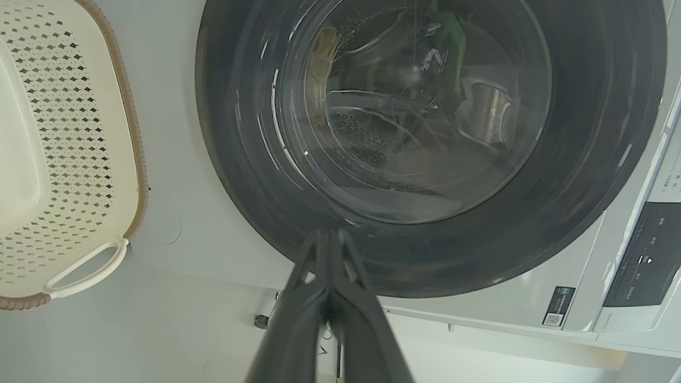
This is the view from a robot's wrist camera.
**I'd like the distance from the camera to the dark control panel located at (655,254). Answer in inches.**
About 15.2 in.

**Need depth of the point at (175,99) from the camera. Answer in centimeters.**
About 44.4 cm.

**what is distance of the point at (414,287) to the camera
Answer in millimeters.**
About 457 mm.

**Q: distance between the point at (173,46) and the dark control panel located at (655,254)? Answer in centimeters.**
About 59.3 cm.

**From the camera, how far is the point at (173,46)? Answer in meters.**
About 0.417 m.

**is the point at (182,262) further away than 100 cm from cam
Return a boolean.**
False

